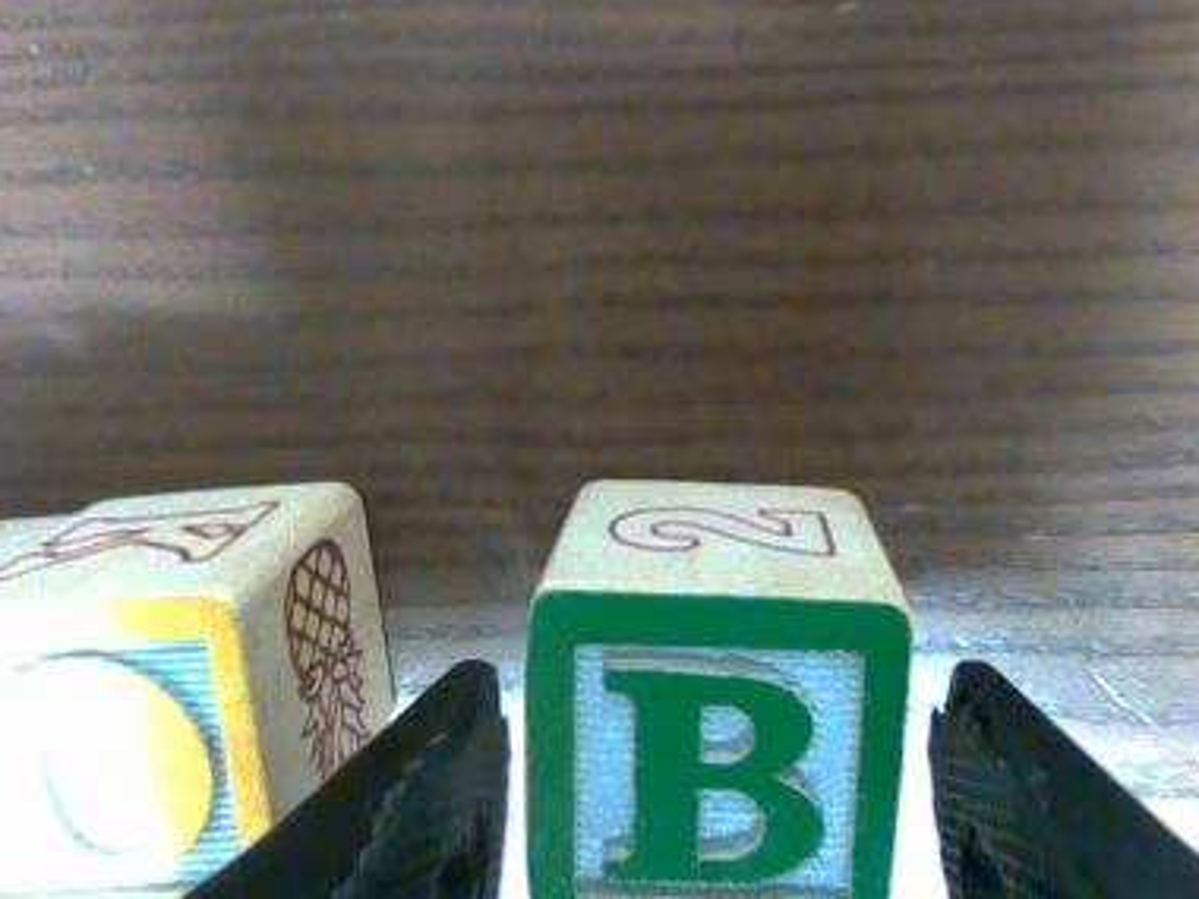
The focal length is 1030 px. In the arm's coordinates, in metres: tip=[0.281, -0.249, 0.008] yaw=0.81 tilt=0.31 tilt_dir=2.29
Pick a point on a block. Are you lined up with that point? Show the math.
Block: at (720, 638)
Spot straight below the gripper: (700, 723)
Gap right in the image ≈ 0.000 m
Gap up in the image ≈ 0.014 m
Image right, in the arm's axes = (cos(yaw), sin(yaw)) = (cos(0.81), sin(0.81)) = (0.689, 0.724)
Image up, in the arm's axes = (-sin(yaw), cos(yaw)) = (-0.724, 0.689)
Move = gap right × image right + gap up × image up = 0.000 × (0.689, 0.724) + 0.014 × (-0.724, 0.689) = (-0.010, 0.010) m
New position = tip + move = (0.281, -0.249) + (-0.010, 0.010) = (0.271, -0.239) m
Distance to move = √((-0.010)² + 0.010²) = 0.014 m
Lined up (within 0.02 m)? 0.014 < 0.02, so yes
